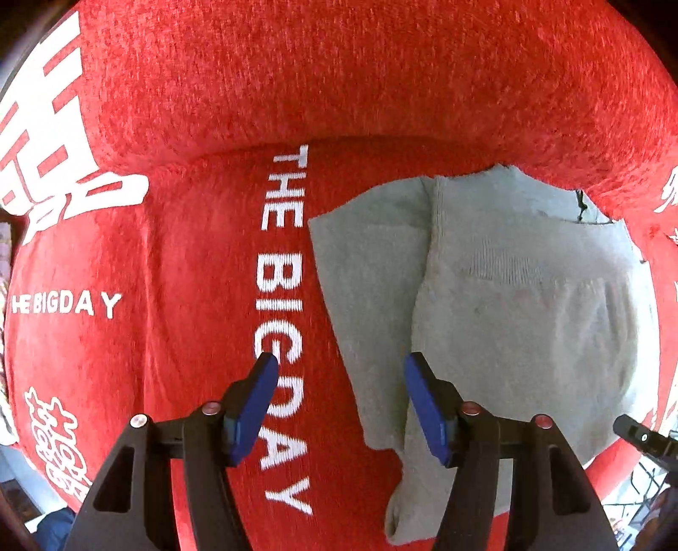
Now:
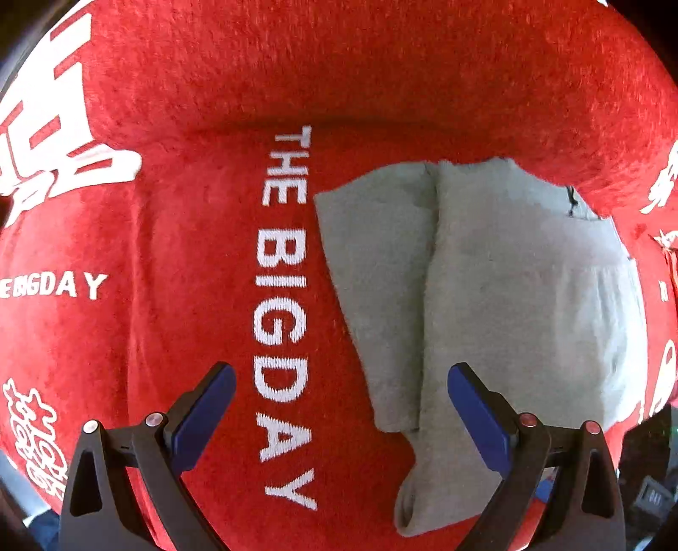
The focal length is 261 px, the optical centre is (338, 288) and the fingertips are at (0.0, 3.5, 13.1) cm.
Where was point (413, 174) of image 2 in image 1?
[407, 192]
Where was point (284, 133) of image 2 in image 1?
[283, 153]
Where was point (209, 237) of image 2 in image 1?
[213, 262]
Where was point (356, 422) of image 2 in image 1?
[348, 437]
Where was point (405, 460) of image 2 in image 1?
[394, 475]
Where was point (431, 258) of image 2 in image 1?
[422, 279]
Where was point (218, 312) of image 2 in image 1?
[222, 333]
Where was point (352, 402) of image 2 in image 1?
[344, 419]
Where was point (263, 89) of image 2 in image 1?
[250, 117]
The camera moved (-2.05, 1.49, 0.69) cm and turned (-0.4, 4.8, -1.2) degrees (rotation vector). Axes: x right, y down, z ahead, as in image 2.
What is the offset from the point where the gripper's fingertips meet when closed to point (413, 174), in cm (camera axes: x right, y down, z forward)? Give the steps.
In image 1: (407, 192)
Lens distortion: too large to triangulate
Estimated depth ≈ 20.1 cm
Right of the camera ≈ 6.4 cm
Down from the camera ≈ -9.7 cm
Offset = (right, down, depth) − fingertips = (6.4, -9.7, 20.1) − (0.0, 3.5, 13.1) = (6.4, -13.2, 7.0) cm
Is that point where the fingertips would close? no
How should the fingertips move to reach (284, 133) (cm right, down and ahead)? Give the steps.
In image 1: (283, 153)
Lens distortion: large, but it mostly cancels out here
Without the rotation = (283, 153) rotated by (0.4, -4.8, 1.2) degrees = (262, 146)
Disparity in x = 262 − 284 = -22 px
Pixels from centre = 262 − 338 = -76 px
Depth = (focal length × move right − pixels from centre × move ahead) ÷ disparity = (261 × (-2.05) − (-76) × 0.69) ÷ (-22) = (-535.05 − (-52.44)) ÷ (-22) = -482.61 ÷ (-22) = 21.9 cm
Right of the camera ≈ -5.3 cm
Down from the camera ≈ -15.1 cm
Offset = (right, down, depth) − fingertips = (-5.3, -15.1, 21.9) − (0.0, 3.5, 13.1) = (-5.3, -18.6, 8.8) cm
Is that point where the fingertips would close? no
